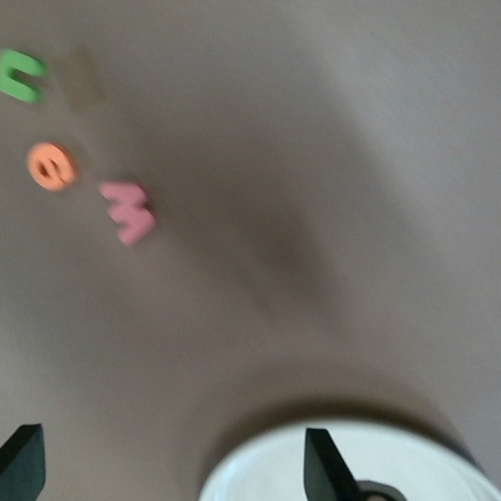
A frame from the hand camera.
gripper advance to level with the beige plate near (268,494) = 0.12 metres
end effector lateral offset to the beige plate near (268,494) = 0.05 metres to the right
up-down alignment to the beige plate near (268,494), tool frame = 0.10 metres down
